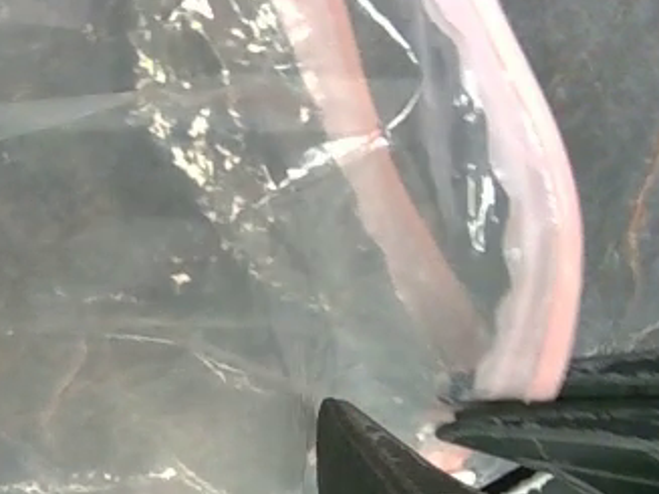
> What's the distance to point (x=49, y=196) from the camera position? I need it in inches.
It's roughly 11.9 in from the lens.
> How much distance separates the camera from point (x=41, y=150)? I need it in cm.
It's roughly 30.2 cm from the lens.
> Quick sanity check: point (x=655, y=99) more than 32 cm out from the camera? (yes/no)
yes
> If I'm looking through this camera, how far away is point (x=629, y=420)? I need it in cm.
Point (x=629, y=420) sits about 16.6 cm away.
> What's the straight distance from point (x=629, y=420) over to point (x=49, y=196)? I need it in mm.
210 mm
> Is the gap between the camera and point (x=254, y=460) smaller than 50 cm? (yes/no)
yes
